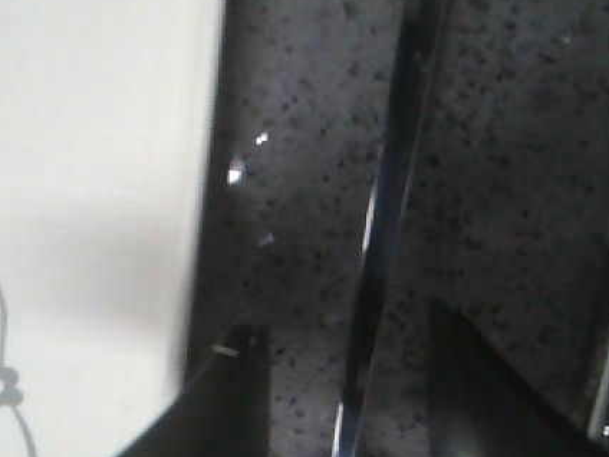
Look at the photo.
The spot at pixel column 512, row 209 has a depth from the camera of 0.143 metres.
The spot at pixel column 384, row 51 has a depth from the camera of 0.137 metres.
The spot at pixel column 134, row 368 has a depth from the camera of 0.155 metres.
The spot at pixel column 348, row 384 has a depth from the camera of 0.154 metres.
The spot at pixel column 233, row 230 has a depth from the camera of 0.148 metres.
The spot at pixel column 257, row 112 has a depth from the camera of 0.141 metres.
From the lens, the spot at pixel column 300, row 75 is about 0.139 metres away.
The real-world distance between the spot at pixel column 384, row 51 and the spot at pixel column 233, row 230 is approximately 0.048 metres.
